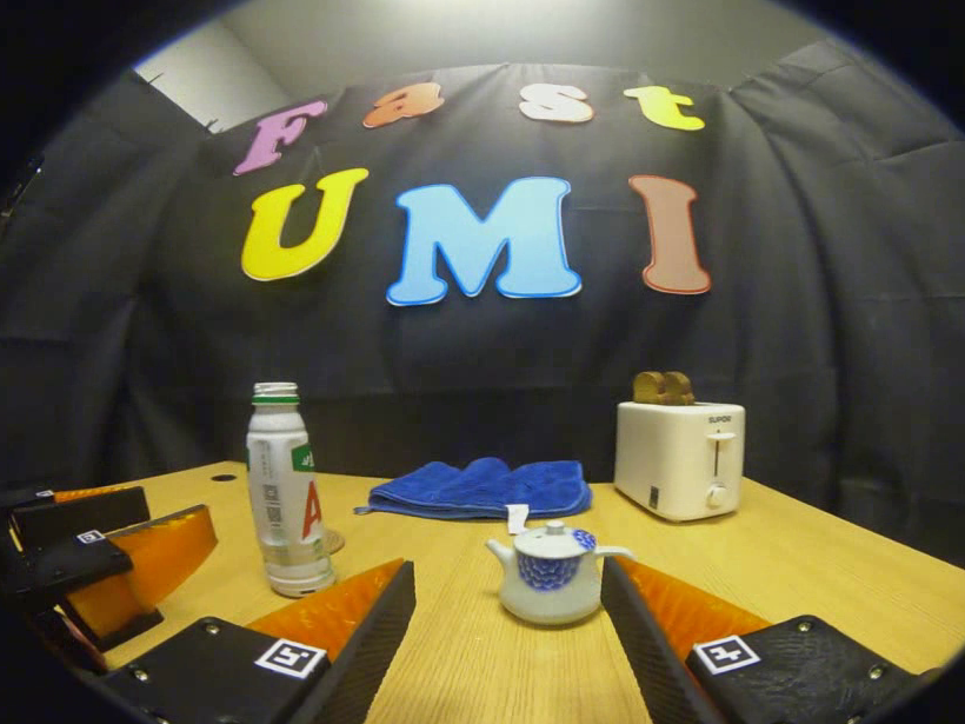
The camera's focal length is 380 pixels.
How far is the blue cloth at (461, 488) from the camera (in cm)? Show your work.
Real size ~ 31.9 cm
Edges: (374, 488), (589, 488)
Apparent size = 589 - 374 = 215 px
Distance from the camera = focal length * real size / apparent size = 380 * 31.9 / 215 = 56.4 cm
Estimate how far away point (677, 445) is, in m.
0.42
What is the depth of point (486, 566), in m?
0.34
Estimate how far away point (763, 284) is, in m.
0.60
